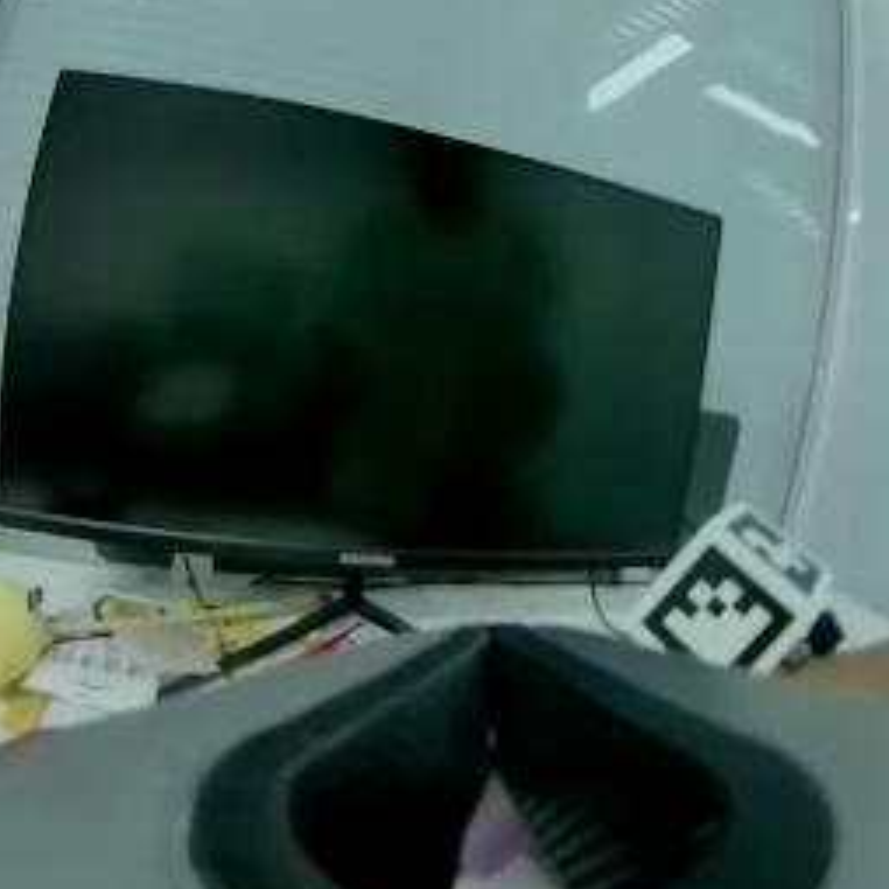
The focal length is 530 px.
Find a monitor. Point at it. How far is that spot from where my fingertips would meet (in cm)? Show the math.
Where the fingertips would meet: pixel (502, 613), depth ≈ 11.0 cm
Monitor: pixel (362, 320), depth ≈ 42.3 cm
Ahead = object depth - fingertip depth = 42.3 - 11.0 = 31.3 cm
Right of the fingertips ≈ -9.3 cm
Down from the fingertips ≈ -9.5 cm
Total distance = √(ahead² + right² + down²) = √(31.3² + (-9.3)² + (-9.5)²) = 34.0 cm
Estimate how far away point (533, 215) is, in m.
0.46
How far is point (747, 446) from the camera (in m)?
0.83
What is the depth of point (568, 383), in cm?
48.1
